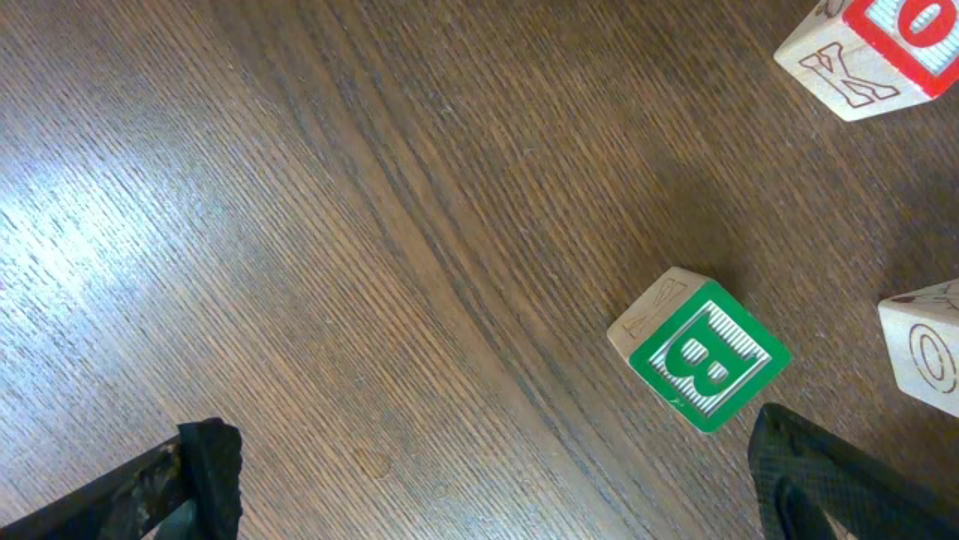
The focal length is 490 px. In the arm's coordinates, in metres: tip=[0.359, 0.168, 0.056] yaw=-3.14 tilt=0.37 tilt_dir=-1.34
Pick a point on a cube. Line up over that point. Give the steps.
Cube: pixel (917, 314)
Going straight down, the gripper lands at: (501, 335)
Error right in the picture ≈ 0.147 m
Error up in the picture ≈ 0.013 m
Picture right, in the arm's axes = (cos(yaw), sin(yaw)) = (cos(-3.14), sin(-3.14)) = (-1.000, -0.002)
Picture up, in the arm's axes = (-sin(yaw), cos(yaw)) = (0.002, -1.000)
Move = error right × picture right + error up × picture up = 0.147 × (-1.000, -0.002) + 0.013 × (0.002, -1.000) = (-0.147, -0.013) m
New position = tip + move = (0.359, 0.168) + (-0.147, -0.013) = (0.212, 0.155) m
Distance to move = √((-0.147)² + (-0.013)²) = 0.148 m
Lined up before moving (within 0.02 m)? 0.148 ≥ 0.02, so no
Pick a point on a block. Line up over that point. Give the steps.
Block: pixel (871, 51)
Going straight down, the gripper lands at: (501, 335)
Error right in the picture ≈ 0.112 m
Error up in the picture ≈ 0.096 m
Picture right, in the arm's axes = (cos(yaw), sin(yaw)) = (cos(-3.14), sin(-3.14)) = (-1.000, -0.002)
Picture up, in the arm's axes = (-sin(yaw), cos(yaw)) = (0.002, -1.000)
Move = error right × picture right + error up × picture up = 0.112 × (-1.000, -0.002) + 0.096 × (0.002, -1.000) = (-0.112, -0.096) m
New position = tip + move = (0.359, 0.168) + (-0.112, -0.096) = (0.247, 0.072) m
Distance to move = √((-0.112)² + (-0.096)²) = 0.148 m
Lined up before moving (within 0.02 m)? 0.148 ≥ 0.02, so no
